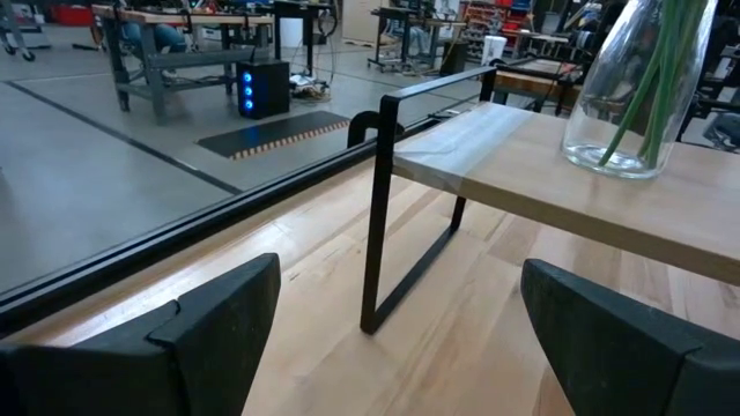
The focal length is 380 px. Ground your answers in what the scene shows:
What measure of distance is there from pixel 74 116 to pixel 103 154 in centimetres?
99.5

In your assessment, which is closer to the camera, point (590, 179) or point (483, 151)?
point (590, 179)

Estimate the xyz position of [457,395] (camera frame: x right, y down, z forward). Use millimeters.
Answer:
(57, 124, 251)

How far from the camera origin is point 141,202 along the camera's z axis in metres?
2.047

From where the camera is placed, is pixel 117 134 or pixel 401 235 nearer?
pixel 401 235

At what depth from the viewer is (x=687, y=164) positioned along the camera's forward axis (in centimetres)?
25.5

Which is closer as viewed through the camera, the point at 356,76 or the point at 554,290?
the point at 554,290

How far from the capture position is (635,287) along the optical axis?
369mm

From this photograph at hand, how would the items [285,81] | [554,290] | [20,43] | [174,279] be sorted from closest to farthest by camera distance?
[554,290], [174,279], [285,81], [20,43]

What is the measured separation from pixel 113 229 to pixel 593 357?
85.68 inches

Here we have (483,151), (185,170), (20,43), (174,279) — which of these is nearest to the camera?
(483,151)

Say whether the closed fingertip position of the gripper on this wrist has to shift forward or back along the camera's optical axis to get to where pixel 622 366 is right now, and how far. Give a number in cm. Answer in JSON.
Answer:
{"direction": "back", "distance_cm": 3.9}

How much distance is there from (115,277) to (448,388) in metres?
0.284

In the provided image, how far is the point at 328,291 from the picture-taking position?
0.330 m

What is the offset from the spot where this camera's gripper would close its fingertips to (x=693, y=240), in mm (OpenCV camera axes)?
(129, -6, 51)

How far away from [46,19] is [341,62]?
12.564ft

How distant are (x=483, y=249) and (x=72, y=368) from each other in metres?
0.399

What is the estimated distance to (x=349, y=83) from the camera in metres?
4.940

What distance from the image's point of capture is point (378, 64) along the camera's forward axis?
5368 mm

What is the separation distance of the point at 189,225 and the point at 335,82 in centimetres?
480.1

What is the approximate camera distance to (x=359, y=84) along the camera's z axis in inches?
194.42

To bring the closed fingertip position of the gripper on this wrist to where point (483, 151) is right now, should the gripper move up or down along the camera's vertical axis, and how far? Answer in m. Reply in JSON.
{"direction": "up", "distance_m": 0.057}

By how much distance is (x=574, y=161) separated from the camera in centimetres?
23.2

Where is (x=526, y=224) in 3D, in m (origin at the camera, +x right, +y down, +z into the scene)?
(0.191, 0.017, 0.462)

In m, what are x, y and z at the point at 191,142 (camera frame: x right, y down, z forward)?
(-1.388, -0.527, 2.858)

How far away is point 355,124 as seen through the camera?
685mm

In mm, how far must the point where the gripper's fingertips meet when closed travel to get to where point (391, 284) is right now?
241
